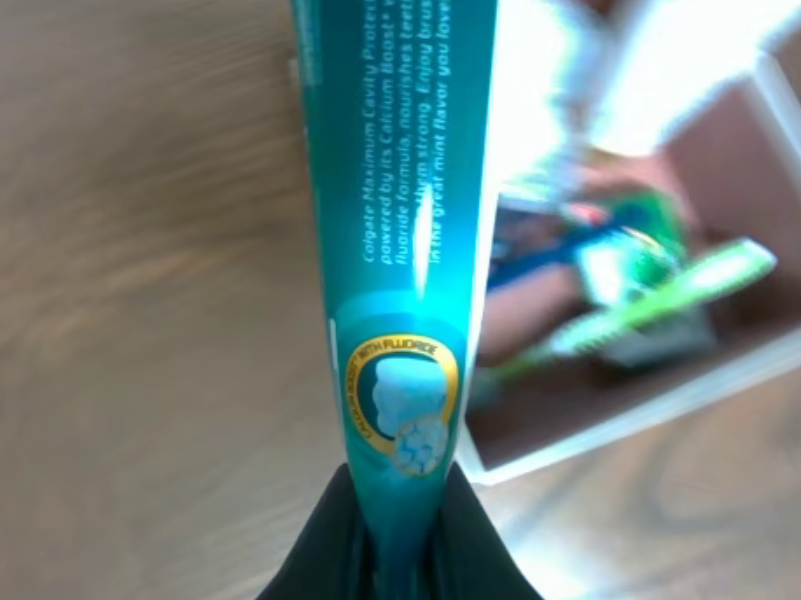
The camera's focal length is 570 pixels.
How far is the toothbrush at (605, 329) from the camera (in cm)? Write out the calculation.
Actual size ≈ 14.9 cm
Endpoints: (499, 382), (767, 249)
Size in pixels = √((767 − 499)² + (382 − 249)²) = 299 px
Distance from the camera = focal length × actual size / size in pixels = 570 × 14.9 / 299 = 28.4 cm
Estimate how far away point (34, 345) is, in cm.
30.2
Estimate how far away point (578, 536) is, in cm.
29.9
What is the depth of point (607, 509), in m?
0.302
